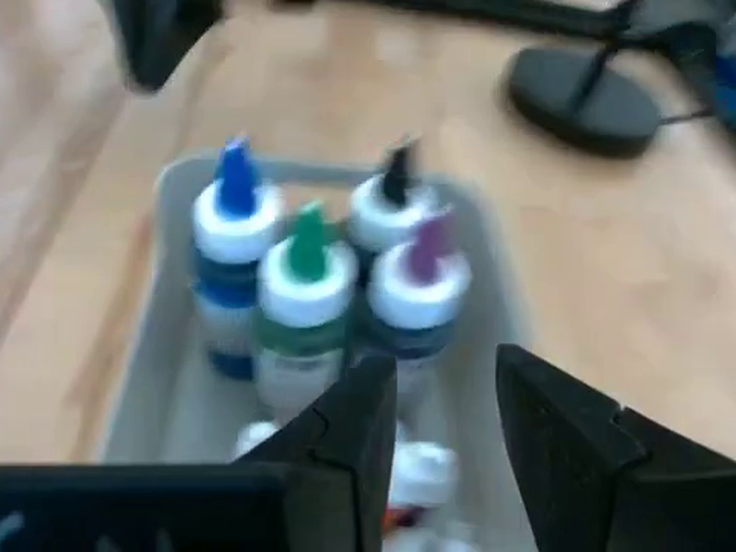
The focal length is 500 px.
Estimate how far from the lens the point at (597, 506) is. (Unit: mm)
About 61mm.
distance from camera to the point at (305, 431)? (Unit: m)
About 0.067m.
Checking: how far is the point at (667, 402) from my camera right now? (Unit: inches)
About 10.2in.
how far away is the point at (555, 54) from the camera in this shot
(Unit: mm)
About 472mm.
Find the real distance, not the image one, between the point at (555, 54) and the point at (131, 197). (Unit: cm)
About 40.3cm.
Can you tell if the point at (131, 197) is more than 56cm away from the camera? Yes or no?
No.
